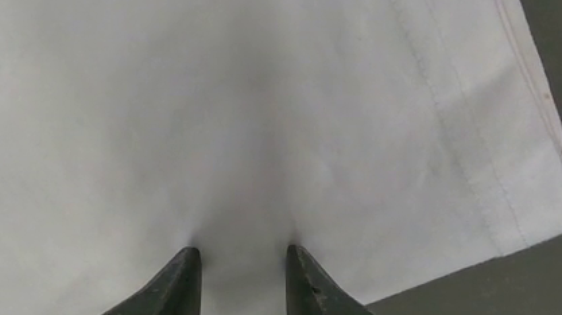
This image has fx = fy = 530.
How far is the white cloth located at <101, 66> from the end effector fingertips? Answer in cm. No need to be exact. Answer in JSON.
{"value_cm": 6}
